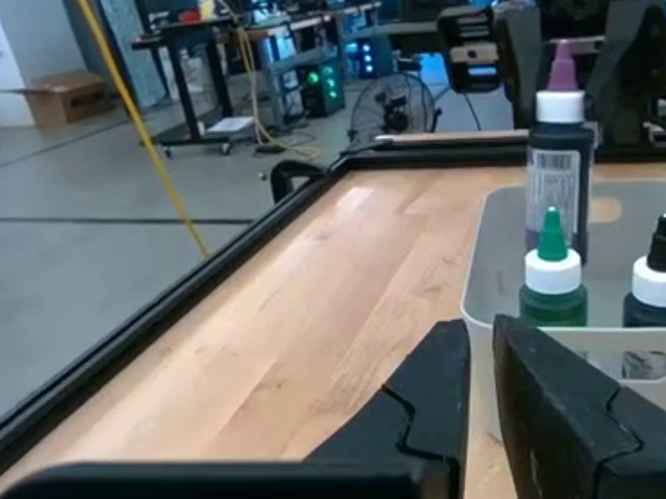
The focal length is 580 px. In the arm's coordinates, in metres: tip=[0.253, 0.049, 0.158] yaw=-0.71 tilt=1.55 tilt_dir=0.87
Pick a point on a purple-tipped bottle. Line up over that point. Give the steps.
Purple-tipped bottle: pixel (560, 153)
Where the gripper would land: below the image
Error right in the image ≈ 0.058 m
Error up in the image ≈ 0.196 m
Image right, in the arm's axes = (cos(yaw), sin(yaw)) = (cos(-0.71), sin(-0.71)) = (0.758, -0.652)
Image up, in the arm's axes = (-sin(yaw), cos(yaw)) = (0.652, 0.758)
Move = error right × image right + error up × image up = 0.058 × (0.758, -0.652) + 0.196 × (0.652, 0.758) = (0.172, 0.111) m
New position = tip + move = (0.253, 0.049) + (0.172, 0.111) = (0.425, 0.160) m
Distance to move = √(0.172² + 0.111²) = 0.205 m
Lined up to begin with (within 0.02 m)? 0.205 ≥ 0.02, so no
